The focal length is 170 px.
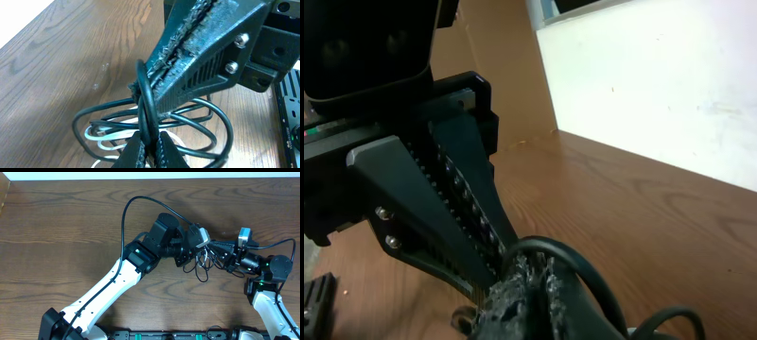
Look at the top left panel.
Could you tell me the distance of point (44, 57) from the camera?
462 millimetres

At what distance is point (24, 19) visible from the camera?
0.527m

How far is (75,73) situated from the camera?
0.434m

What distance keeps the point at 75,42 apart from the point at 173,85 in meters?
0.486

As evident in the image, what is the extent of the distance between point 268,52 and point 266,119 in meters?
0.346

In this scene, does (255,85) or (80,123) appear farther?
(80,123)

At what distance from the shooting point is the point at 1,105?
0.379m

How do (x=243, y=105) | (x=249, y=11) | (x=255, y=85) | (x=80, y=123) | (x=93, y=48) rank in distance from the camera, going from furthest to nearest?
(x=93, y=48) → (x=243, y=105) → (x=80, y=123) → (x=255, y=85) → (x=249, y=11)

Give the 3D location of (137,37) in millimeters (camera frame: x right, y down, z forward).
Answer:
(-38, -143, 519)

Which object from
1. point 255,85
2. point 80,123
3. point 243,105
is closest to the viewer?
point 255,85

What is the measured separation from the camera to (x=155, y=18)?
572 millimetres

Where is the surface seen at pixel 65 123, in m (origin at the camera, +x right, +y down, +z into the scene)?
(-0.178, 0.082, 0.362)

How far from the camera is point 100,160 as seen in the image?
324mm

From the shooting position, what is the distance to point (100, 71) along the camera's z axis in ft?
1.449

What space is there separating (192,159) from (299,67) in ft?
1.318

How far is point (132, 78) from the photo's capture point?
432mm

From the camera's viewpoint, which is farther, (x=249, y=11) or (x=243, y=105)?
(x=243, y=105)

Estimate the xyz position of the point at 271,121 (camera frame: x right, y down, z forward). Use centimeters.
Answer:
(27.4, 8.4, 37.9)

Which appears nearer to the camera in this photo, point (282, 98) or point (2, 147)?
point (2, 147)

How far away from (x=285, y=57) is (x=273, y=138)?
1.097 ft

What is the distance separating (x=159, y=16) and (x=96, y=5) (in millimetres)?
228

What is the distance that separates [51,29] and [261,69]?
0.583 meters

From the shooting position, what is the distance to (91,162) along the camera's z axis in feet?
1.053
